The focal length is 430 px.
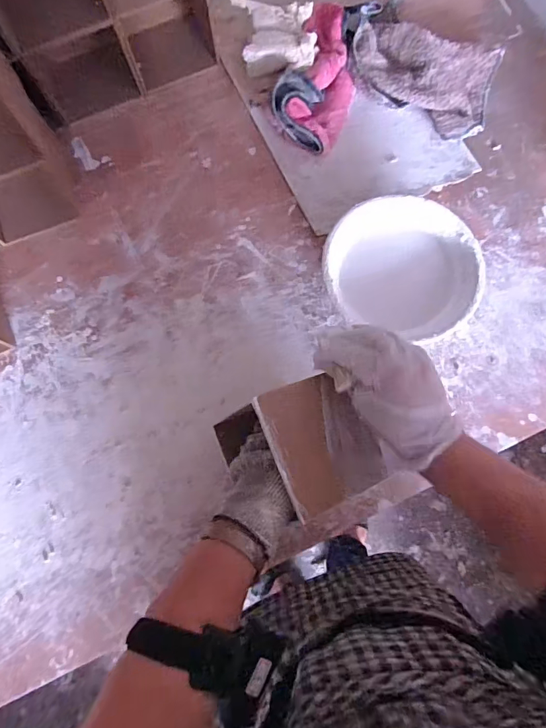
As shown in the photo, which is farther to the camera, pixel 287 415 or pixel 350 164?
pixel 350 164

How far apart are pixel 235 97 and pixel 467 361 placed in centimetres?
45.7

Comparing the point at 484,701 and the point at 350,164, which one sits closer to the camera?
the point at 484,701

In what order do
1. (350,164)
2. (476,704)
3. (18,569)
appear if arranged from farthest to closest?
1. (350,164)
2. (18,569)
3. (476,704)

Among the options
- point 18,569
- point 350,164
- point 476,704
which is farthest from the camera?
point 350,164

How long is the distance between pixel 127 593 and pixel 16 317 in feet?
1.154

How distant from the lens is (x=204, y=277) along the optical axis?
20.86 inches

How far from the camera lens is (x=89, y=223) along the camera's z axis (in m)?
0.550

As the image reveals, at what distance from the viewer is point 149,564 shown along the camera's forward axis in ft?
1.531

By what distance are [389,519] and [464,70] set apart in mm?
1000

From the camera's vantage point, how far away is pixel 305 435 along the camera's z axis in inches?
14.49

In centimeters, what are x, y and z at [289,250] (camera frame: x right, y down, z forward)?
(2.0, -14.3, 54.4)

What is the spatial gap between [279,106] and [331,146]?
0.080 meters

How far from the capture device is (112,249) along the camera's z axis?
543 millimetres

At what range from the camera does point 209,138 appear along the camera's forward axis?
1.846 feet

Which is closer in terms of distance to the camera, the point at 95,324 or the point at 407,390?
the point at 407,390

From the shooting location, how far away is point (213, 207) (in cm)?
54.7

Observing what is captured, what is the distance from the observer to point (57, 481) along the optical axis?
48.8cm

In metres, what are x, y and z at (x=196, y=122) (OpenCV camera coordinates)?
(-0.100, -0.317, 0.567)

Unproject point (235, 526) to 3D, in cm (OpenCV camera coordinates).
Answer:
(-2.9, 12.8, 33.9)

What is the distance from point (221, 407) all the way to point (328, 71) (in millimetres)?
447

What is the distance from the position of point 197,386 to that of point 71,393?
0.489 ft

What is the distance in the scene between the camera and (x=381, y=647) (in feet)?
1.157
